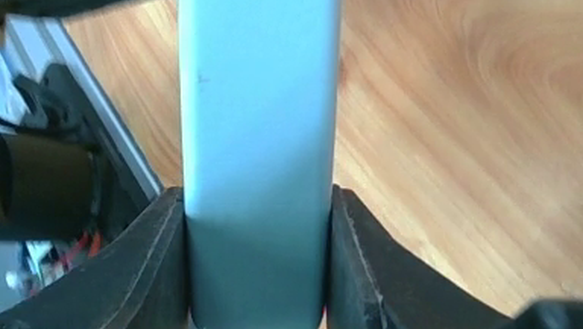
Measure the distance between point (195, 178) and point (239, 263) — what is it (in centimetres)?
1.9

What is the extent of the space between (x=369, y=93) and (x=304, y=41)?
16.1cm

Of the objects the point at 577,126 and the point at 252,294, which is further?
the point at 577,126

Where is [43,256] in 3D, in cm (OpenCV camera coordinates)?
(-16.3, 6.1, 42.3)

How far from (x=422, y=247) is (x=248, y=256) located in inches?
5.42

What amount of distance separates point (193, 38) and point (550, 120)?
151mm

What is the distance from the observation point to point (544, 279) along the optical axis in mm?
220

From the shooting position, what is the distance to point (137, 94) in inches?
14.97

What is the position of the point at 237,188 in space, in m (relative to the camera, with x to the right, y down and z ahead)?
(-0.010, 0.004, 0.123)

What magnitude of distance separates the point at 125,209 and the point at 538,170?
232 mm

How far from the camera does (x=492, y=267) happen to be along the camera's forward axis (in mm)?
232

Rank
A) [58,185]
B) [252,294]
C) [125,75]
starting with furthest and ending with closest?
[125,75]
[58,185]
[252,294]

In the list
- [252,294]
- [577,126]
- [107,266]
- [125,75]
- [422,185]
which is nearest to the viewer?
[107,266]

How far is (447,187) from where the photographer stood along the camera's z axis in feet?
0.804

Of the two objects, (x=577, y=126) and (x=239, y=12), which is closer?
(x=239, y=12)

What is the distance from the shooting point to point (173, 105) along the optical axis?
35.6 centimetres

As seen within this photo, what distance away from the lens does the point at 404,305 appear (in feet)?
0.275

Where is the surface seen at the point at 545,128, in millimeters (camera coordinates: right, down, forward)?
(85, -13, 223)

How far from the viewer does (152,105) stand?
1.214 ft

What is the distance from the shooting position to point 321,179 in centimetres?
12.4

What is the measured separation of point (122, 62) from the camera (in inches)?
15.53

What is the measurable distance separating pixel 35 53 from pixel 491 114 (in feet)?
1.157

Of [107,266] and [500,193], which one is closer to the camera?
[107,266]
